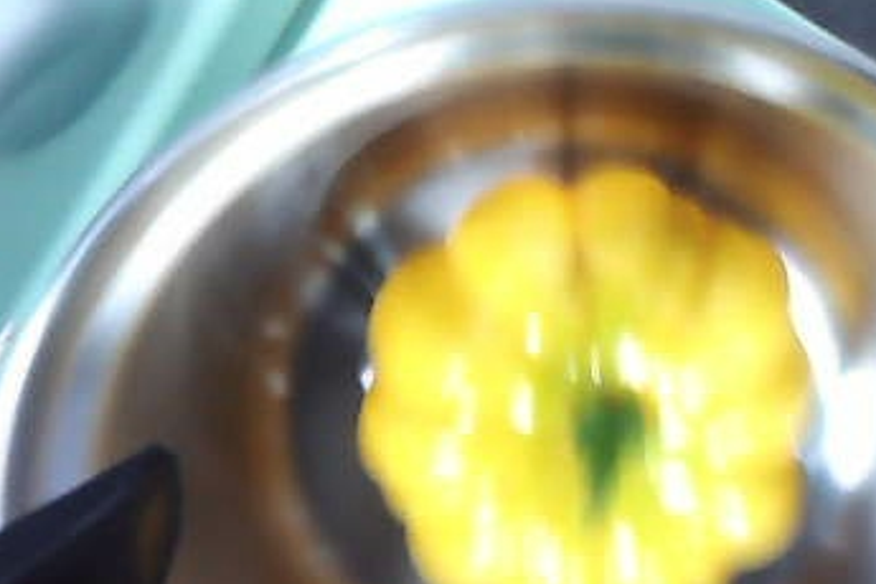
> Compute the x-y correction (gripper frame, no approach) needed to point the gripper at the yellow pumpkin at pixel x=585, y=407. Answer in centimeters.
It's 0.1 cm left and 2.4 cm down in the gripper's frame.
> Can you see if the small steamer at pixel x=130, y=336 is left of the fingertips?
Yes
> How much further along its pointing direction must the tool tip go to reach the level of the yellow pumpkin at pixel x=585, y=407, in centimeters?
5.6 cm along the approach axis.
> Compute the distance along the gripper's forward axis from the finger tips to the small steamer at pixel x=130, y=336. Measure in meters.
Roughly 0.036 m ahead of the tips.
